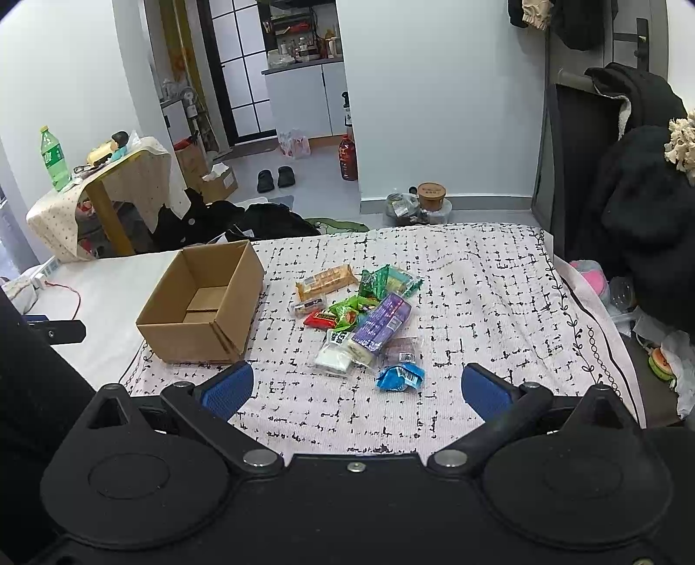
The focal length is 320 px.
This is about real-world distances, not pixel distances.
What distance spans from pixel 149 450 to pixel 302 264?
0.58 metres

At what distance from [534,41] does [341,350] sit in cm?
149.6

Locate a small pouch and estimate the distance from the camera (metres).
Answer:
[399, 377], 0.385 metres

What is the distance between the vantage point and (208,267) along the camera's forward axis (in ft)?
1.88

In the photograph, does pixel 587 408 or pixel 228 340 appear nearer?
pixel 587 408

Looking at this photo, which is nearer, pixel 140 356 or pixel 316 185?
pixel 140 356

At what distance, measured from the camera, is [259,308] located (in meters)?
0.55

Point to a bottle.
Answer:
(54,158)

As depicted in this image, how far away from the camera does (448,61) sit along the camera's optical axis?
1104 mm

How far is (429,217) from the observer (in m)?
1.44

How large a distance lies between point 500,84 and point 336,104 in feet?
5.01

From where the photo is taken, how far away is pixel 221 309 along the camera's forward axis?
422mm

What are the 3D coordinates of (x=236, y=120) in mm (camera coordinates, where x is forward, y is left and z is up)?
(2887, 1238, 1712)

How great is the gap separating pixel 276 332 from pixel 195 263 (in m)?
0.23

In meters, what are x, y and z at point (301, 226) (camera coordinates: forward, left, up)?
(1.370, 0.234, 0.256)

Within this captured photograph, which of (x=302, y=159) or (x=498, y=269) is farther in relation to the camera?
(x=302, y=159)

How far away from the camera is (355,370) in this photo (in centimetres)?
43.0

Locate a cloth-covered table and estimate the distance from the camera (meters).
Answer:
(130, 174), 1.088 meters

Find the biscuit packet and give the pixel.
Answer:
(326, 280)

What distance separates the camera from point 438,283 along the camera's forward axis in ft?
1.72

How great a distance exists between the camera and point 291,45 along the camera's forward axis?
218.3cm
